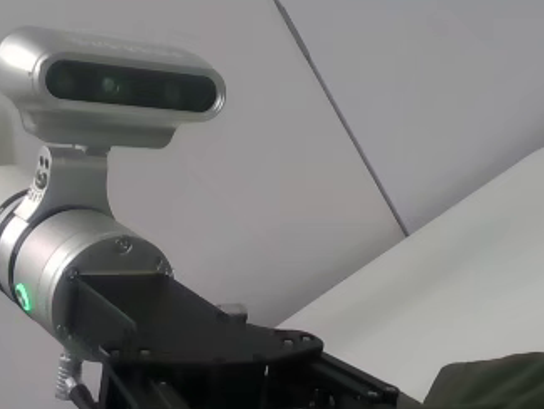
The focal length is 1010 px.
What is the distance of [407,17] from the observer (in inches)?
33.81

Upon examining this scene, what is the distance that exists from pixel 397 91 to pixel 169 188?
211 mm

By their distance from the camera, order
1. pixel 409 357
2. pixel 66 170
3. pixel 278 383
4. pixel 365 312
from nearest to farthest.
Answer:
1. pixel 278 383
2. pixel 66 170
3. pixel 409 357
4. pixel 365 312

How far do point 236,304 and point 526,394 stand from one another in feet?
1.189

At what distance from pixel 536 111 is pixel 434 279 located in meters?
0.225

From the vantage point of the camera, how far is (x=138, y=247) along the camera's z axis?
462mm

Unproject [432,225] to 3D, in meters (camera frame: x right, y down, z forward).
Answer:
(0.137, 0.018, 0.858)

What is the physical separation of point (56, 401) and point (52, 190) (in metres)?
0.426

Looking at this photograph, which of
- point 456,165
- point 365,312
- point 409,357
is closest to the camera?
point 409,357

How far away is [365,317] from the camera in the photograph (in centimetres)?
77.4

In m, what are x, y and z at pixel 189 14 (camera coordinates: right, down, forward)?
(-0.065, -0.151, 0.816)

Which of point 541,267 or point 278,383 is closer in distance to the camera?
point 278,383

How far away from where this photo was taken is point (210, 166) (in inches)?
33.18

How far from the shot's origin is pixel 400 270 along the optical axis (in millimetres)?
815

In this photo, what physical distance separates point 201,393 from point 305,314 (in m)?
0.473

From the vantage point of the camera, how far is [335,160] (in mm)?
867

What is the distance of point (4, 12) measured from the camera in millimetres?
779

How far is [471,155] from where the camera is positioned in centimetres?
89.7

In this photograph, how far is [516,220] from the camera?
780 mm

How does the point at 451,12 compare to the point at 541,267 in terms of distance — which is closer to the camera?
the point at 541,267

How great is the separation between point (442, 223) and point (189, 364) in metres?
0.520

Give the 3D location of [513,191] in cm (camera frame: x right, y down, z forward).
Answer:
(19.8, -1.0, 83.2)

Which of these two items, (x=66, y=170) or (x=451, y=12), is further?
(x=451, y=12)
